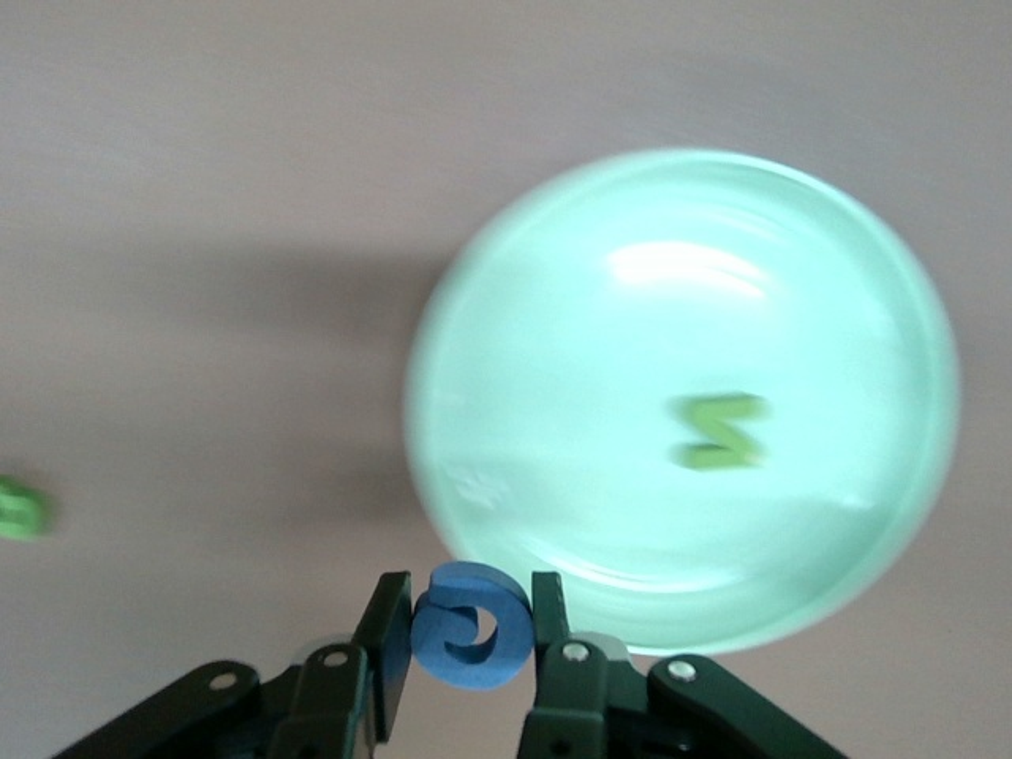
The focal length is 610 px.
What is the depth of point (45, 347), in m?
0.259
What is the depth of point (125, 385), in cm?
26.1
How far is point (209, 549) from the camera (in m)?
0.278
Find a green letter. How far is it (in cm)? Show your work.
Position in the image: (723, 432)
Edges: (722, 397), (722, 467)
Span in pixels = 467 - 397 = 70 px
Actual span ≈ 2.9 cm
Depth = focal length × actual span / span in pixels = 610 × 2.9 / 70 = 25.3 cm
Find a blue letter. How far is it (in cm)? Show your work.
Position in the image: (468, 626)
Edges: (446, 683), (501, 573)
Span in pixels = √((501 - 446)² + (683 - 573)²) = 123 px
Actual span ≈ 3.1 cm
Depth = focal length × actual span / span in pixels = 610 × 3.1 / 123 = 15.4 cm
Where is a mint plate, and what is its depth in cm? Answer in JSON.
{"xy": [522, 396], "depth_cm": 25.0}
